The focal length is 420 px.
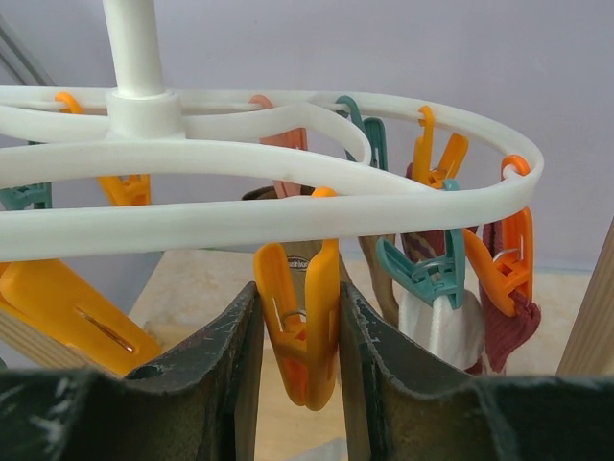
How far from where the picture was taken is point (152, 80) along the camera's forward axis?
0.142m

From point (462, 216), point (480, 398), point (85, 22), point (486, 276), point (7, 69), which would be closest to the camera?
point (480, 398)

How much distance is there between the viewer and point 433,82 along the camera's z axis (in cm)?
45.5

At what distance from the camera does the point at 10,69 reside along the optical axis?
0.594 m

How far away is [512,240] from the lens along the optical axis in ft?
0.571

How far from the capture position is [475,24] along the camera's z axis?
399 millimetres

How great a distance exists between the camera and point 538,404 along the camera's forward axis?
0.104 ft

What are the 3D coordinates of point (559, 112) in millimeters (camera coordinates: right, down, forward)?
(270, -125, 435)

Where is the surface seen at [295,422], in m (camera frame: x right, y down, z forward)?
(-0.014, 0.251, 0.541)

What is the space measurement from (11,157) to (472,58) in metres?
0.427

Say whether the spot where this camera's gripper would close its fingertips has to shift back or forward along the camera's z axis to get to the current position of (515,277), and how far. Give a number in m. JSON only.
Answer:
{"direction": "forward", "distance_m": 0.026}

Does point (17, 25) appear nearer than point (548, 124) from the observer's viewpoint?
No

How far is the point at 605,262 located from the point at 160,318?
683mm

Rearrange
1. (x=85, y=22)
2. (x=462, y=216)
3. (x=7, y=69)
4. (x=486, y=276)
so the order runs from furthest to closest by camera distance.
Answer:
(x=7, y=69), (x=85, y=22), (x=486, y=276), (x=462, y=216)

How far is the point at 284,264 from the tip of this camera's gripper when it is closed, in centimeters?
2.2

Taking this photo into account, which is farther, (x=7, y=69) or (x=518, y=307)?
(x=7, y=69)

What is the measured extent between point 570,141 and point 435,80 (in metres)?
0.167

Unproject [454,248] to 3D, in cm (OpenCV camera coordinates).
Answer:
(5.7, 0.7, 16.0)

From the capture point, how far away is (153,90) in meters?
0.144

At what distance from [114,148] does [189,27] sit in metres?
0.426

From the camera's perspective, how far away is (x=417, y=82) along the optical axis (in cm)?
46.0

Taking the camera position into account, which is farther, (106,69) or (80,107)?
(106,69)

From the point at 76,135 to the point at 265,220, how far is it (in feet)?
0.299

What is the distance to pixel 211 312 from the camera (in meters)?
0.704

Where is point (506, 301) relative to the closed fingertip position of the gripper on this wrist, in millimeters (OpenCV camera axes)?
(88, 9, 30)

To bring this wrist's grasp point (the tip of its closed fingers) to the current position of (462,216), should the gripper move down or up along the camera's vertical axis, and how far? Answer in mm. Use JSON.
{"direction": "up", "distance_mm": 26}
